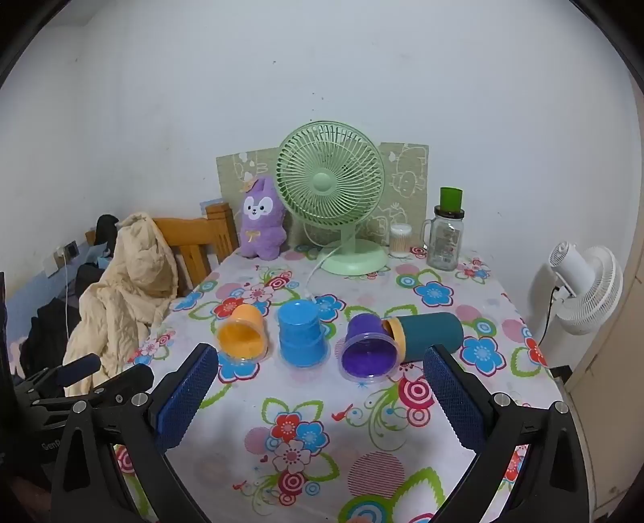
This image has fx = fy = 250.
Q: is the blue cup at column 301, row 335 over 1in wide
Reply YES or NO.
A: YES
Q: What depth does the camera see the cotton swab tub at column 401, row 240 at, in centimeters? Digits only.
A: 57.9
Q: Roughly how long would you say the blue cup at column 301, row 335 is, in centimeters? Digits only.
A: 9.3
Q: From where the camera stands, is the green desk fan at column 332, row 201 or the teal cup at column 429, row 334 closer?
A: teal cup
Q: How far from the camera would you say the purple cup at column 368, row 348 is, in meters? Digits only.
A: 0.336
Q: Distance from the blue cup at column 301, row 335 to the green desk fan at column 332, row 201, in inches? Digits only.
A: 10.0
